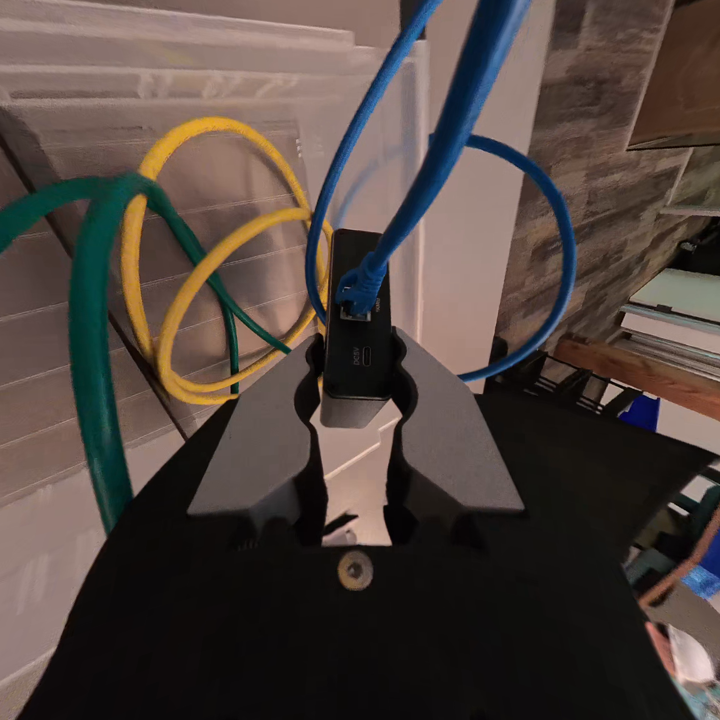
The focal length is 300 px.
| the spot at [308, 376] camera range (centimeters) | 10.4 |
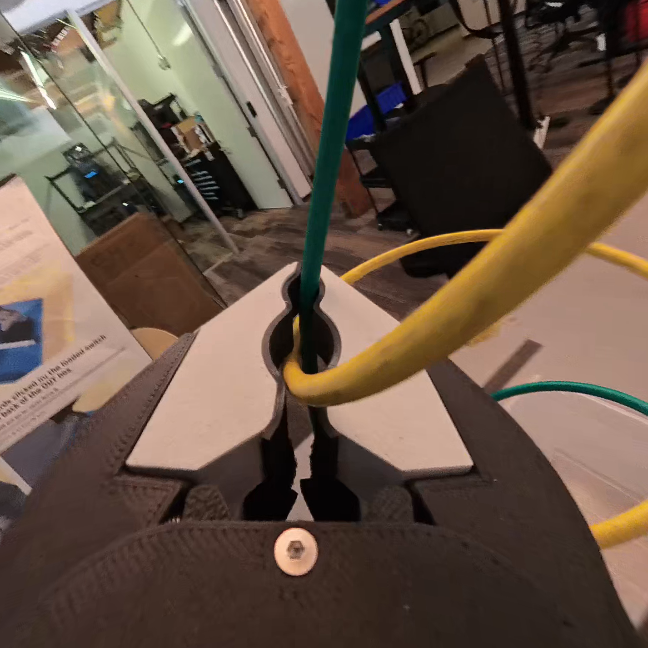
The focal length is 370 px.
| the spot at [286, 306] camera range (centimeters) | 10.6 |
